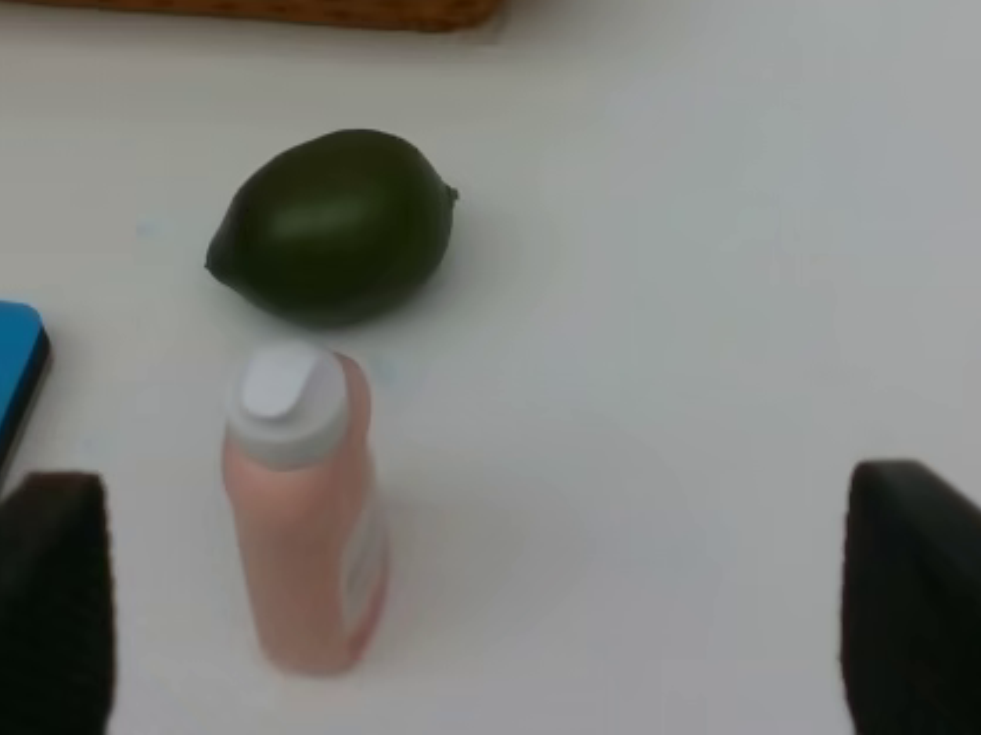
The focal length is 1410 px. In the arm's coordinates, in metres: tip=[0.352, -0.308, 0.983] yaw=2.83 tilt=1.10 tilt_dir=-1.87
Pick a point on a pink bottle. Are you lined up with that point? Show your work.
Pink bottle: at (301, 508)
Going straight down, the gripper lands: below the picture
Error right in the picture ≈ -0.037 m
Error up in the picture ≈ 0.092 m
Picture right, in the arm's axes = (cos(yaw), sin(yaw)) = (cos(2.83), sin(2.83)) = (-0.952, 0.307)
Picture up, in the arm's axes = (-sin(yaw), cos(yaw)) = (-0.307, -0.952)
Move = error right · picture right + error up · picture up = -0.037 · (-0.952, 0.307) + 0.092 · (-0.307, -0.952) = (0.007, -0.099) m
New position = tip + move = (0.352, -0.308) + (0.007, -0.099) = (0.359, -0.407) m
Length of the move = √(0.007² + (-0.099)²) = 0.099 m
Lined up (within 0.02 m)? 0.099 ≥ 0.02, so no
